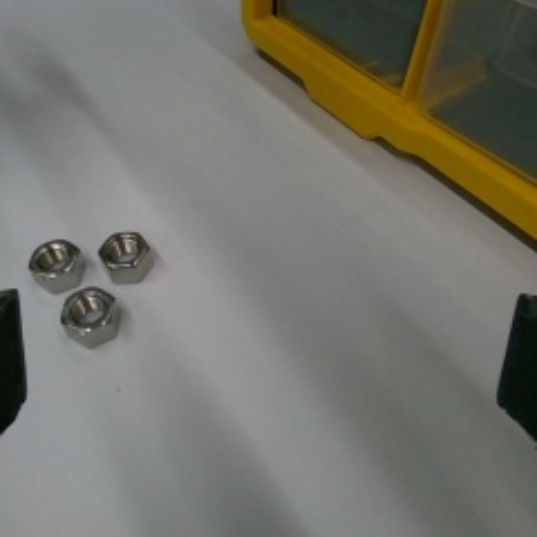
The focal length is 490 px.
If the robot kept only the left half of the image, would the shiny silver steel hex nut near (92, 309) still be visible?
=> yes
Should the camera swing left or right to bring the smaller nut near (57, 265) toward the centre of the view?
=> left
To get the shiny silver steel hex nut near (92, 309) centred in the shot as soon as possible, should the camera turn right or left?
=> left
